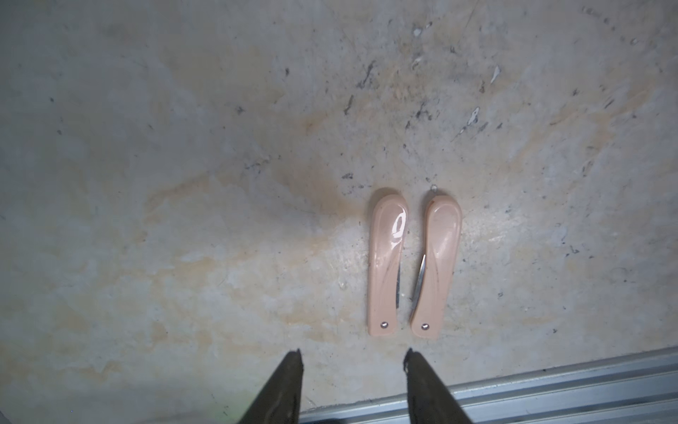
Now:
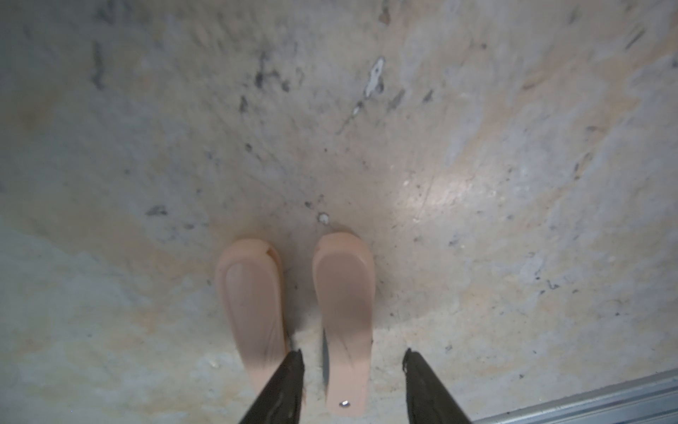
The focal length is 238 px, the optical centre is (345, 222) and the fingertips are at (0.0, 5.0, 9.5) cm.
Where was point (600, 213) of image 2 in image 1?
[602, 200]
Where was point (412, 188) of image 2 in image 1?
[486, 174]
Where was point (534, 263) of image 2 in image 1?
[560, 231]
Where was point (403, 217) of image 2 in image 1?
[479, 191]
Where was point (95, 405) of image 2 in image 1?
[257, 309]
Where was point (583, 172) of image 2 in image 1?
[588, 172]
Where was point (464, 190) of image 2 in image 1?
[516, 178]
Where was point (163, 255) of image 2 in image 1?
[341, 202]
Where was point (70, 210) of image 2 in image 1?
[306, 172]
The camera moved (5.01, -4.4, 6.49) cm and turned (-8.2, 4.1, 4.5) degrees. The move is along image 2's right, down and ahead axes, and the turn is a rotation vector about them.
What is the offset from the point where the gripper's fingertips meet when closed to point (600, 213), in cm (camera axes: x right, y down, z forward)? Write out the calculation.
Same point in image 1: (602, 200)
Lens distortion: small
Without the rotation = (602, 200) rotated by (8.2, -4.1, -4.5) degrees = (571, 149)
Disparity in y = 149 - 213 = -64 px
Pixels from centre = 149 - 222 = -73 px
Depth = (focal length × move down - pixels from centre × move ahead) / disparity = (238 × (-4.4) - (-73) × 6.49) / (-64) = (-1047.2 - (-473.77)) / (-64) = -573.43 / (-64) = 9.0 cm
Right of the camera = (x - centre x) × depth / focal length = (600 - 345) × 9.0 / 238 = 9.6 cm
Down from the camera = (y - centre y) × depth / focal length = (213 - 222) × 9.0 / 238 = -0.3 cm
Offset = (right, down, depth) - fingertips = (9.6, -0.3, 9.0) - (0.0, 5.0, 9.5) = (9.6, -5.3, -0.5) cm
Is that point where the fingertips would close? no
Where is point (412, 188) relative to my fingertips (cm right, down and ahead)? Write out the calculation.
Same point in image 1: (486, 174)
Lens distortion: small
Without the rotation = (486, 174) rotated by (8.2, -4.1, -4.5) degrees = (464, 129)
Disparity in y = 129 - 188 = -59 px
Pixels from centre = 129 - 222 = -93 px
Depth = (focal length × move down - pixels from centre × move ahead) / disparity = (238 × (-4.4) - (-93) × 6.49) / (-59) = (-1047.2 - (-603.57)) / (-59) = -443.63 / (-59) = 7.5 cm
Right of the camera = (x - centre x) × depth / focal length = (412 - 345) × 7.5 / 238 = 2.1 cm
Down from the camera = (y - centre y) × depth / focal length = (188 - 222) × 7.5 / 238 = -1.1 cm
Offset = (right, down, depth) - fingertips = (2.1, -1.1, 7.5) - (0.0, 5.0, 9.5) = (2.1, -6.1, -2.0) cm
Is that point where the fingertips would close? no
